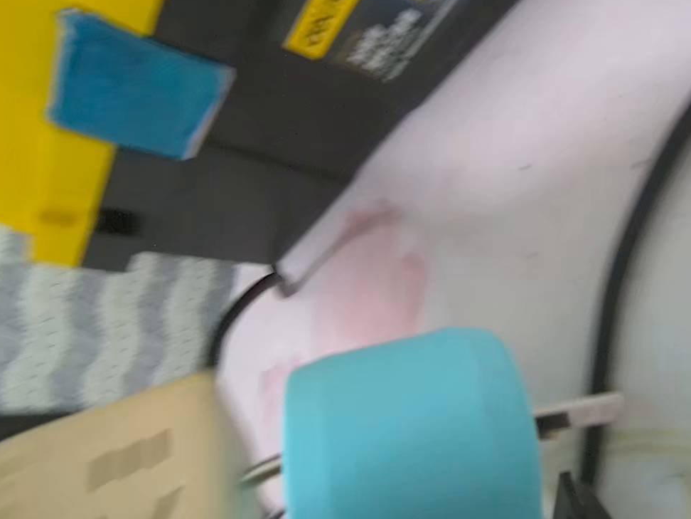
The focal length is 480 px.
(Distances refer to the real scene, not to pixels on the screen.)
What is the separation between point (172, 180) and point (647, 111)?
244 mm

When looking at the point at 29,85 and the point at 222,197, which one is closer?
the point at 29,85

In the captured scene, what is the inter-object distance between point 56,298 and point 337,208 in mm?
295

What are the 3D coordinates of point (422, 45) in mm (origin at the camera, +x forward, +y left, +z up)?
(219, -37, 94)

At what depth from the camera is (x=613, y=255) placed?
0.14m

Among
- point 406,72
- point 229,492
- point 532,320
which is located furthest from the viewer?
point 406,72

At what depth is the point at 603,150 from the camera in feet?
0.51

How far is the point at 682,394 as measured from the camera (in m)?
0.12

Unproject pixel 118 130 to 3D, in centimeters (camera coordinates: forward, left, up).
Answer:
(23.8, 9.8, 5.5)

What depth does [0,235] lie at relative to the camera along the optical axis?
0.47 m

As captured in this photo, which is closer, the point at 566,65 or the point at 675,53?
the point at 675,53

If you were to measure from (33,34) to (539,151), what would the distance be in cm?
20.1

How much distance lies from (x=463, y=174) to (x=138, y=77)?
14.3cm

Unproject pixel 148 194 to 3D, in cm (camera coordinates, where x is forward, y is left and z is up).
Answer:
(28.5, 10.3, 3.4)

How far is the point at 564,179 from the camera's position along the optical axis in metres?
0.17

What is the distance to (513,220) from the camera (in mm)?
191

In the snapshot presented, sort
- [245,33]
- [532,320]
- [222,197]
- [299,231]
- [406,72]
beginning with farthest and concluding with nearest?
1. [299,231]
2. [222,197]
3. [406,72]
4. [245,33]
5. [532,320]

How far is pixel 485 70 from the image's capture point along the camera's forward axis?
218 millimetres

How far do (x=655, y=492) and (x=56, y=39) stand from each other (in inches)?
10.20

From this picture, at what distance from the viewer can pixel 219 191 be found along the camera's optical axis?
31.0 cm

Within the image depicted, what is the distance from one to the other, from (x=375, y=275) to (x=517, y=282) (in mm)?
109

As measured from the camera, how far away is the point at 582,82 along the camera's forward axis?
0.552 ft

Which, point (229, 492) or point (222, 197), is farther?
point (222, 197)
